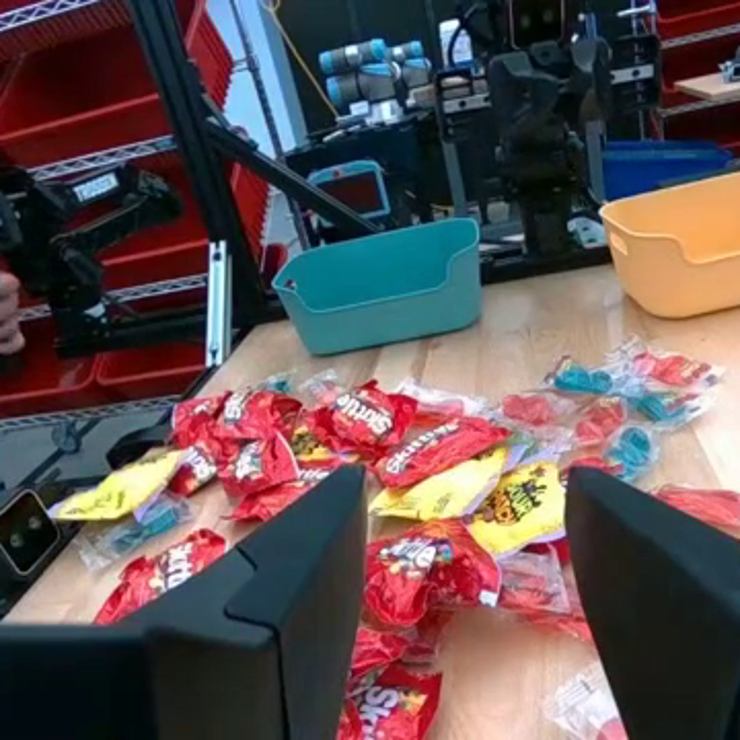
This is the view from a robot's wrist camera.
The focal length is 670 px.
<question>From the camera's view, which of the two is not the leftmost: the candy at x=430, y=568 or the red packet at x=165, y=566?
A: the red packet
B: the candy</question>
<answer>B</answer>
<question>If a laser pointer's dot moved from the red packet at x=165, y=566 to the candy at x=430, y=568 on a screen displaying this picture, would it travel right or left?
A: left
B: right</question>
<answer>B</answer>
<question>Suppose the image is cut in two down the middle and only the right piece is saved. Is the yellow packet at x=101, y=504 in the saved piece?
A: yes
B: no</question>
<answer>B</answer>
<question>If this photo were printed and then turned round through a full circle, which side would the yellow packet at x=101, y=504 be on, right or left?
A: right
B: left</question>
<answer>B</answer>
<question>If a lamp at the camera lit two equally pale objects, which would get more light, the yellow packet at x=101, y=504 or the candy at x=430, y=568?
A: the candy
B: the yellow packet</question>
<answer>A</answer>
